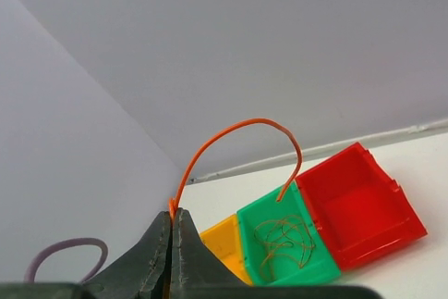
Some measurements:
Width-wise, the red plastic bin @ x=365, y=218 comes in at 120 millimetres.
Of the yellow bin @ x=221, y=239 and the red plastic bin @ x=365, y=218, the one nearer the lens is the red plastic bin.
